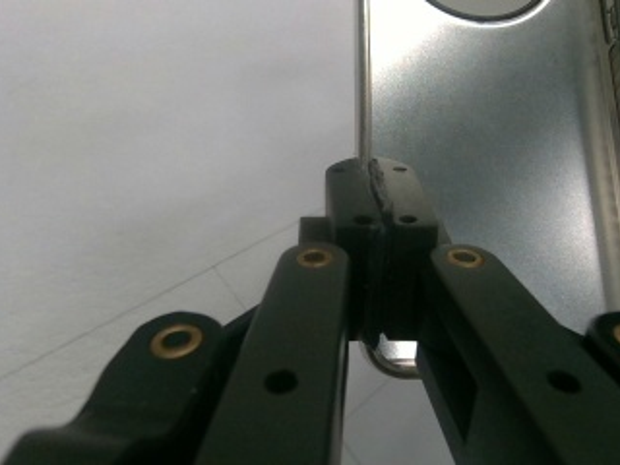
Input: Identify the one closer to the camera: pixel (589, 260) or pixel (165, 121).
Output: pixel (589, 260)
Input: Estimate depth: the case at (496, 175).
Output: 0.157 meters
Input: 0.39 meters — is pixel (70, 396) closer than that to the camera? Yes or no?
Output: yes
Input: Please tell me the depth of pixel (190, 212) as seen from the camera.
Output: 0.224 meters
